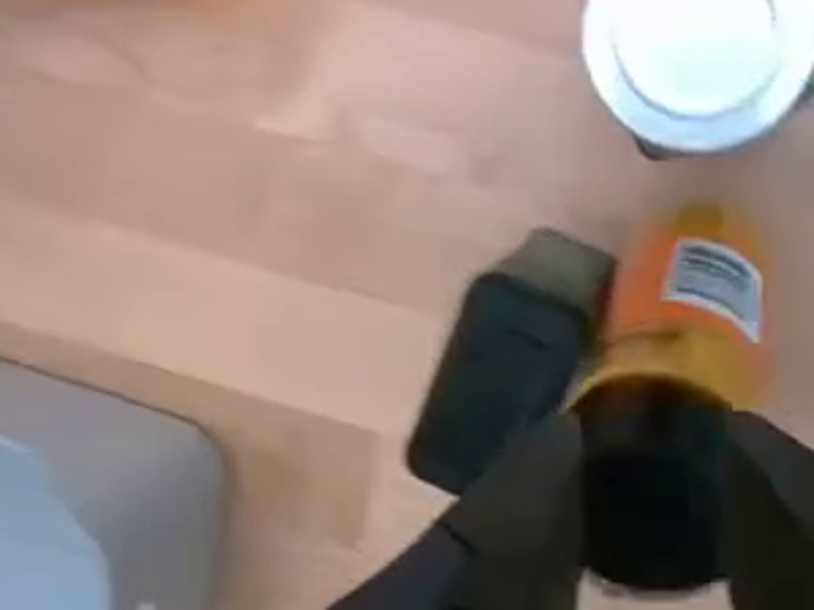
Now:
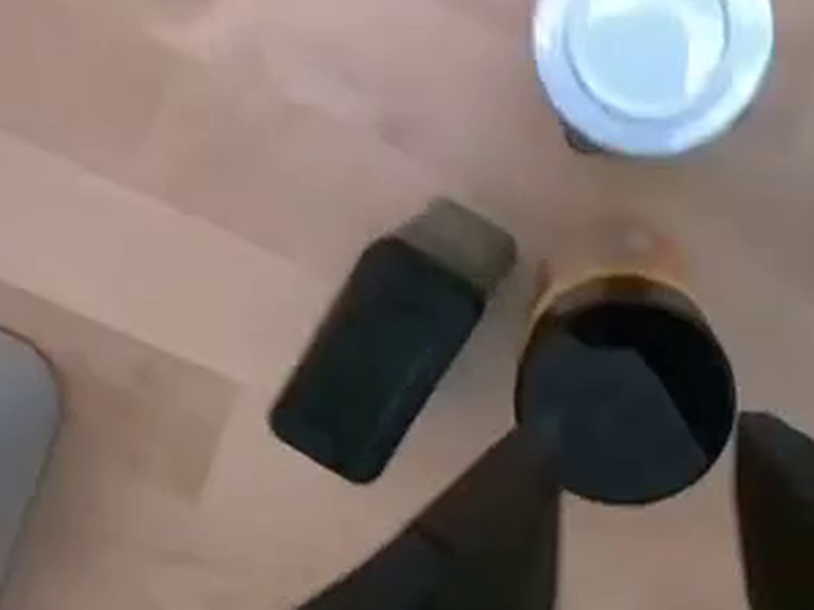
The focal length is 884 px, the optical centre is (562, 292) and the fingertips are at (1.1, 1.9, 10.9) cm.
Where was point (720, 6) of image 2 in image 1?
out of view
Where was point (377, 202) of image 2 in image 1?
[478, 242]
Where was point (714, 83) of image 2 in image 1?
[767, 67]
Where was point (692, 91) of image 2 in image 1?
[748, 79]
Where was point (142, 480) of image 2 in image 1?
[309, 538]
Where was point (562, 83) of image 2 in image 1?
[619, 95]
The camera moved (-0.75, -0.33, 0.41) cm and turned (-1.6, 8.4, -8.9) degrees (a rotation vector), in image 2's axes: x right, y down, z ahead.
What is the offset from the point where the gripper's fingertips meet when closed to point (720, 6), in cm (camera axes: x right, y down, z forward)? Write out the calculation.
In image 1: out of view, so can't triangulate
Estimated depth ~ 15.8 cm
Right of the camera = (x - centre x) * depth / focal length = (720 - 562) * 15.8 / 884 = 2.8 cm
Down from the camera = (y - centre y) * depth / focal length = (6 - 292) * 15.8 / 884 = -5.1 cm
Offset = (right, down, depth) - fingertips = (2.8, -5.1, 15.8) - (1.1, 1.9, 10.9) = (1.7, -7.0, 4.9) cm
Is that point where the fingertips would close? no
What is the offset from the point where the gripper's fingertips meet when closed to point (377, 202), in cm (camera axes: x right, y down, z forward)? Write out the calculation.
In image 1: (478, 242)
Lens distortion: small
Without the rotation = (478, 242) rotated by (1.6, -8.4, 8.9) degrees = (356, 193)
Shift in x = 356 - 377 = -21 px
Pixels from centre = 356 - 562 = -206 px
Depth = (focal length * move right - pixels from centre * move ahead) / shift = (884 * (-0.75) - (-206) * 0.41) / (-21) = (-663 - (-84.46)) / (-21) = -578.54 / (-21) = 27.5 cm
Right of the camera = (x - centre x) * depth / focal length = (377 - 562) * 27.5 / 884 = -5.8 cm
Down from the camera = (y - centre y) * depth / focal length = (202 - 292) * 27.5 / 884 = -2.8 cm
Offset = (right, down, depth) - fingertips = (-5.8, -2.8, 27.5) - (1.1, 1.9, 10.9) = (-6.9, -4.7, 16.6) cm
Is that point where the fingertips would close? no
